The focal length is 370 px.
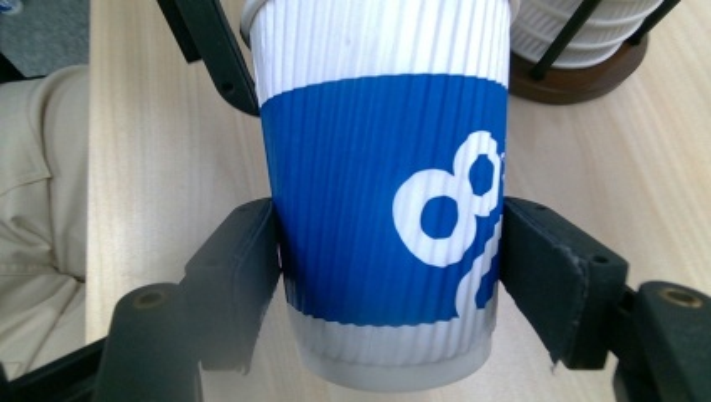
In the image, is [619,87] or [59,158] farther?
[59,158]

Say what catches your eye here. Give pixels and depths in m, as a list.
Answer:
- trouser leg [34, 210]: 0.264 m

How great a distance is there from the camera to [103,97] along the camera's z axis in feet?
0.682

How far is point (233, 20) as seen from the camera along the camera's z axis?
23.1 centimetres

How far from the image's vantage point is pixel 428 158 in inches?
2.63

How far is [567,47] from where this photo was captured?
7.19 inches

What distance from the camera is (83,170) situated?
27.3 cm

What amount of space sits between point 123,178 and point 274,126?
0.513ft

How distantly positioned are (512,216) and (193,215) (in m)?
0.156

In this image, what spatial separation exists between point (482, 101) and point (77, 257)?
33.5 cm

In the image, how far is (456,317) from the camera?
0.247 ft

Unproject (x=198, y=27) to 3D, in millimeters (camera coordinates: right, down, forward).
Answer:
(-38, -42, 88)

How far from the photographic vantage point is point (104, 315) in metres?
0.170

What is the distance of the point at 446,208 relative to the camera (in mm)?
70

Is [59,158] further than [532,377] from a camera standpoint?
Yes

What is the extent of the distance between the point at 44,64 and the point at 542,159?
3.958 ft

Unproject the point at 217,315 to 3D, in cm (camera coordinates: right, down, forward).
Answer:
(-2.4, 2.0, 6.3)

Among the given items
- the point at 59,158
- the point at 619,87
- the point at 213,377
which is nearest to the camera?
the point at 213,377
